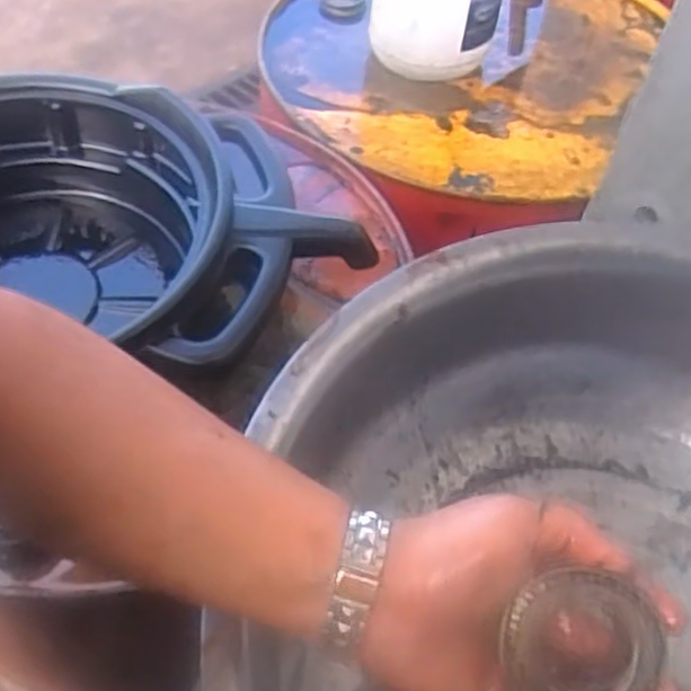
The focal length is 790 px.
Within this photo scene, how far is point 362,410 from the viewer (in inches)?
22.21

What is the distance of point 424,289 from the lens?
534 millimetres

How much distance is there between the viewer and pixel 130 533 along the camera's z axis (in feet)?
1.15

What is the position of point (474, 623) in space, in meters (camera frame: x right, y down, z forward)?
(0.054, 0.120, 0.361)

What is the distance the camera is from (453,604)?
0.36 m

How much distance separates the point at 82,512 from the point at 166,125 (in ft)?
1.42

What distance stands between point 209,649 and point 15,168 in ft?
1.83

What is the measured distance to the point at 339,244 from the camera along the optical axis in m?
0.63

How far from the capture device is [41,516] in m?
0.36

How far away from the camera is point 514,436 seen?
24.62 inches

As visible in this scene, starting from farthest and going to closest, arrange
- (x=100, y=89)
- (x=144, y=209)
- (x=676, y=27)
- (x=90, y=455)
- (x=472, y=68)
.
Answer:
(x=472, y=68) > (x=144, y=209) > (x=100, y=89) > (x=676, y=27) > (x=90, y=455)

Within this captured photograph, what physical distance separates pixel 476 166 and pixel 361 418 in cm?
42.4

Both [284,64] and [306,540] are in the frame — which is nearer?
[306,540]

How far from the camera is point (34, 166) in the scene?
2.508 feet

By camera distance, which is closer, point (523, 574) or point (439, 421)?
point (523, 574)

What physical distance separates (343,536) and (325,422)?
172 millimetres

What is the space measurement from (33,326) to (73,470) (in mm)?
69

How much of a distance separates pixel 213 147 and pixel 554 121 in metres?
0.47

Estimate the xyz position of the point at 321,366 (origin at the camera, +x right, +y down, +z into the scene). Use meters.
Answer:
(-0.016, 0.012, 0.495)

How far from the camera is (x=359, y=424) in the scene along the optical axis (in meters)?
0.56

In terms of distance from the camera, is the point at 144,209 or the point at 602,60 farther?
the point at 602,60

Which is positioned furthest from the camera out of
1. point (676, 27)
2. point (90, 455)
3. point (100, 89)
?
point (100, 89)

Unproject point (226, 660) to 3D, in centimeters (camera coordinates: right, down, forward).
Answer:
(-6.1, 15.6, 40.1)
